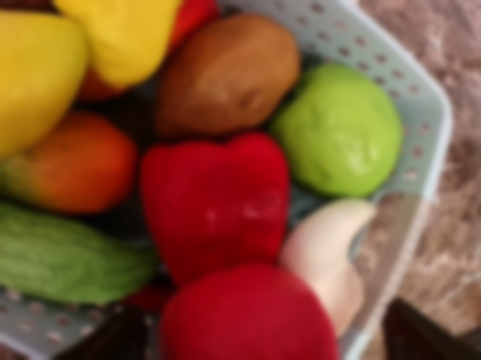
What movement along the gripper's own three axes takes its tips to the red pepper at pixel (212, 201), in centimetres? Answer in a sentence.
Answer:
To touch the red pepper at pixel (212, 201), the robot must shift its gripper 2.1 cm left, 3.0 cm up and 3.4 cm forward.
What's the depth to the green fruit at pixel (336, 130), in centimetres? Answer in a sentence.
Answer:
The distance between the lens and the green fruit at pixel (336, 130) is 13.0 cm.
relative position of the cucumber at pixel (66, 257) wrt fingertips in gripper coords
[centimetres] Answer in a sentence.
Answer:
The end effector reaches the cucumber at pixel (66, 257) with its fingertips after moving 8.6 cm left, 1.1 cm up and 1.4 cm forward.
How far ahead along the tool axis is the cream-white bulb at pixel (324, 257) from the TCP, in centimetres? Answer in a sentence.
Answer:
In the pointing direction, the distance still to close between the jaws and the cream-white bulb at pixel (324, 257) is 4.2 cm.
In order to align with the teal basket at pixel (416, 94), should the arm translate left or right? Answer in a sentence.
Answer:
To reach the teal basket at pixel (416, 94), the hand has to go right.
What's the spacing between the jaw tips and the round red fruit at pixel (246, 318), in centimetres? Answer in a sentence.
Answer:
Distance from the claw tips to the round red fruit at pixel (246, 318) is estimated at 0.7 cm.
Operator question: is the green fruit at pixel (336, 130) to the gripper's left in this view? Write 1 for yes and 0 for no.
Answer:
0
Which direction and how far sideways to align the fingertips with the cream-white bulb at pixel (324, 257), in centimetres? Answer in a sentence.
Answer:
The horizontal offset in the image from the tool tip to the cream-white bulb at pixel (324, 257) is 3.0 cm right.
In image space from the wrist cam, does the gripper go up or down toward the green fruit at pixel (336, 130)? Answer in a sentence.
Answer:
In the gripper's camera frame, the direction toward the green fruit at pixel (336, 130) is up.
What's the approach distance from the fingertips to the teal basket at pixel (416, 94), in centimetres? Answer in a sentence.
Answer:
Along the gripper's pointing direction, the teal basket at pixel (416, 94) lies ahead of the fingertips by 9.1 cm.
